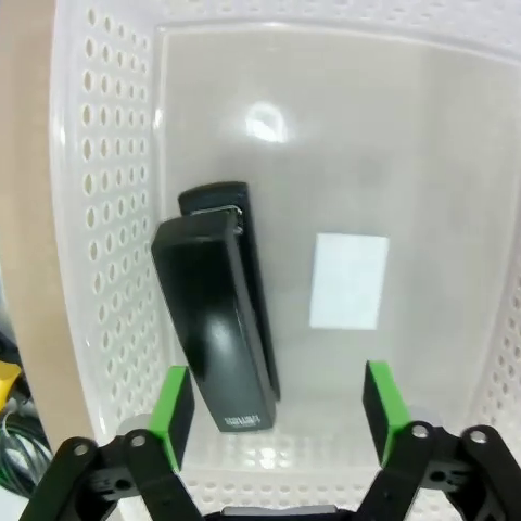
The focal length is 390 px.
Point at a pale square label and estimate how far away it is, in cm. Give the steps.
Position in the image: (348, 280)
Endpoints: (311, 279), (382, 285)
Apparent size = √((382 - 311)² + (285 - 279)²) = 71 px
Real size ≈ 3.6 cm
Distance from the camera = focal length · real size / apparent size = 390 · 3.6 / 71 = 19.8 cm
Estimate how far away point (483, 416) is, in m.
0.21
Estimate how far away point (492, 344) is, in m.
0.20
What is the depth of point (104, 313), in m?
0.14
